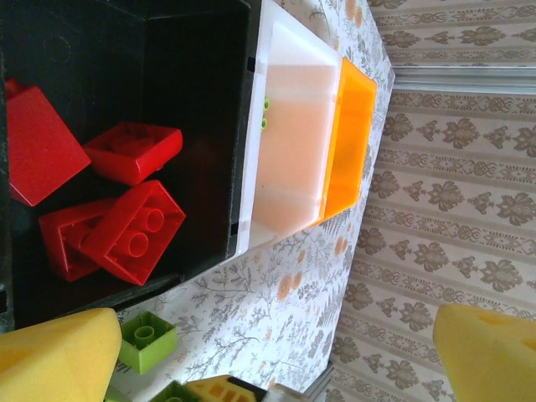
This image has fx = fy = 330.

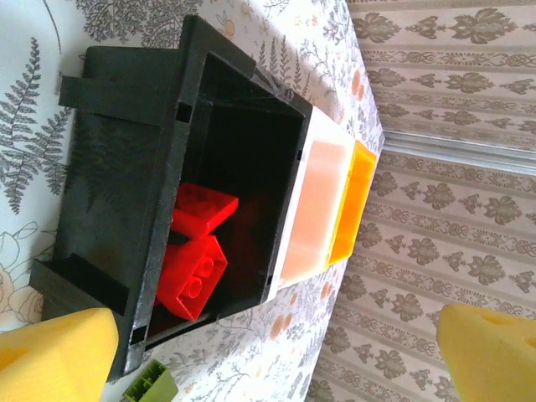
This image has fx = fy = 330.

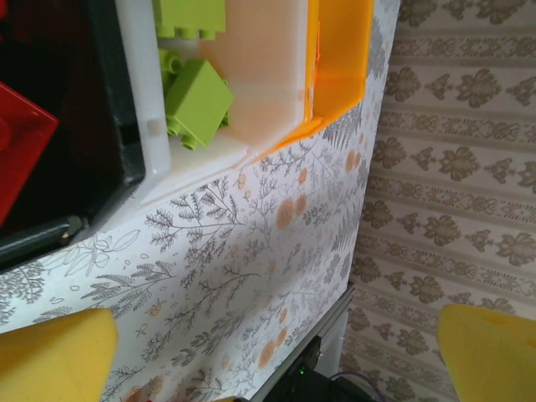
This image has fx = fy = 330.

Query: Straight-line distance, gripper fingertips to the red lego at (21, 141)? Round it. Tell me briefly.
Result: About 10 cm straight-line.
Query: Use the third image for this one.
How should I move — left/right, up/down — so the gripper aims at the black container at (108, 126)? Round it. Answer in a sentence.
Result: Move the gripper 5 cm to the left and 5 cm up.
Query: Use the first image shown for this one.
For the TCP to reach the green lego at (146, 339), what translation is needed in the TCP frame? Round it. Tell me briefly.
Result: 9 cm to the left, 11 cm down and 9 cm forward.
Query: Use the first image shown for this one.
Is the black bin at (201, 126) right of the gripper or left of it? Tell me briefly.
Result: Left for the black bin at (201, 126).
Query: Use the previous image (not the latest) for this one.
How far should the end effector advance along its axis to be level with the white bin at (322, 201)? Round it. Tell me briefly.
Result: The white bin at (322, 201): 23 cm.
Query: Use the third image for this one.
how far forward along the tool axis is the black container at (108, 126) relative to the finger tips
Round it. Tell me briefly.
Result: About 4 cm, forward only.
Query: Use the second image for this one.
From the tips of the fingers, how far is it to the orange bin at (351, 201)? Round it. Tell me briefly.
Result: roughly 36 cm
